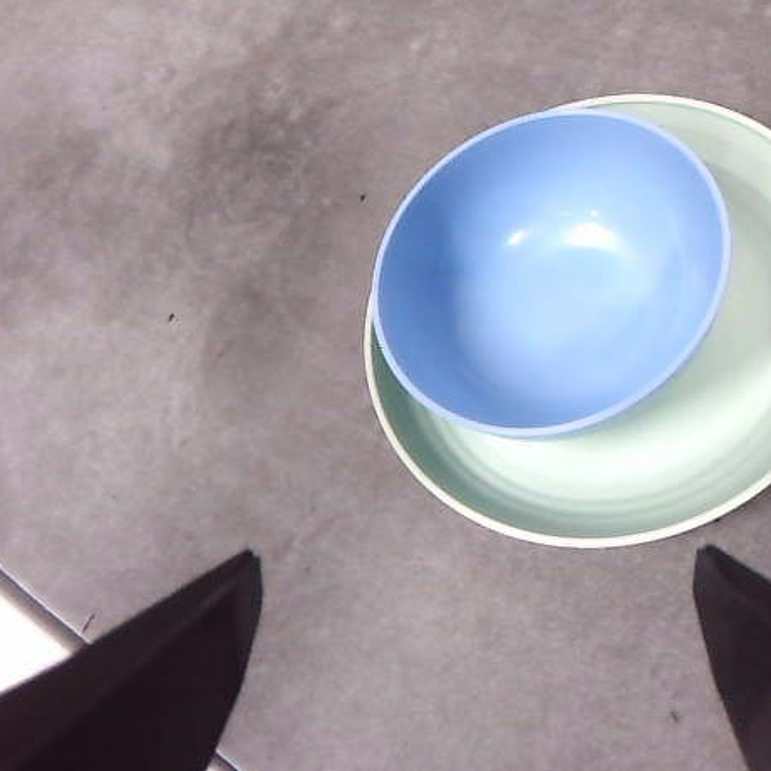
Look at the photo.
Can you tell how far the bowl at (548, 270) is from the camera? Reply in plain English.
The estimated depth of the bowl from the camera is 13.6in.
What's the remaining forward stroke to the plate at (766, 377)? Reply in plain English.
The gripper's remaining advance to be level with the plate is 6.8in.
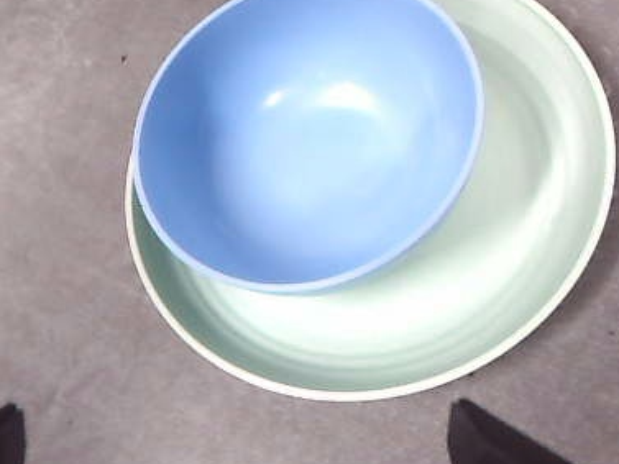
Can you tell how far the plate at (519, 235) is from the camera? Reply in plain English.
The estimated depth of the plate at (519, 235) from the camera is 11.6in.
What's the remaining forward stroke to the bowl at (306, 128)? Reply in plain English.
The gripper's remaining advance to be level with the bowl at (306, 128) is 9.3in.
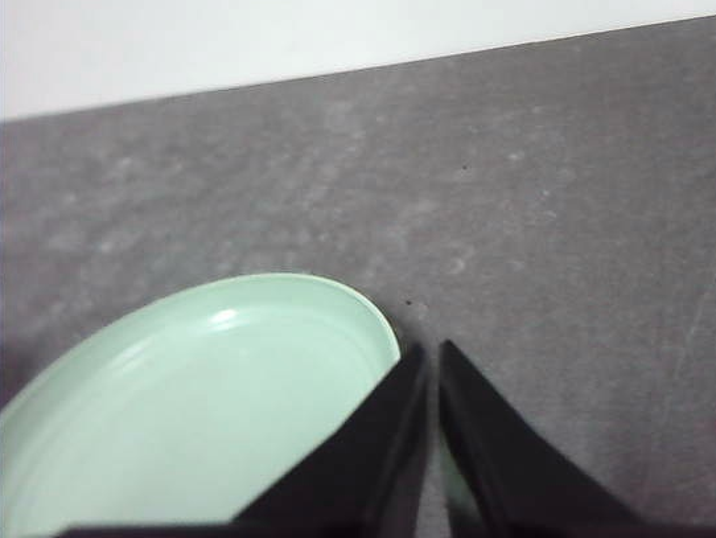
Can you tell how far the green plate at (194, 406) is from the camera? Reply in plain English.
The estimated depth of the green plate at (194, 406) from the camera is 11.8in.
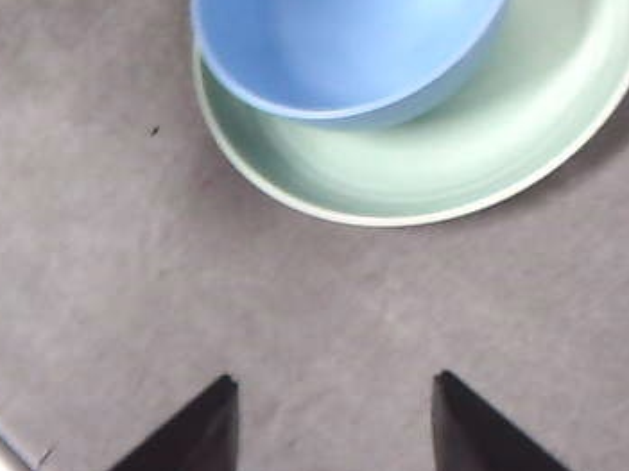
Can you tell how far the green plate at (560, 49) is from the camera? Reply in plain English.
The estimated depth of the green plate at (560, 49) from the camera is 13.2in.
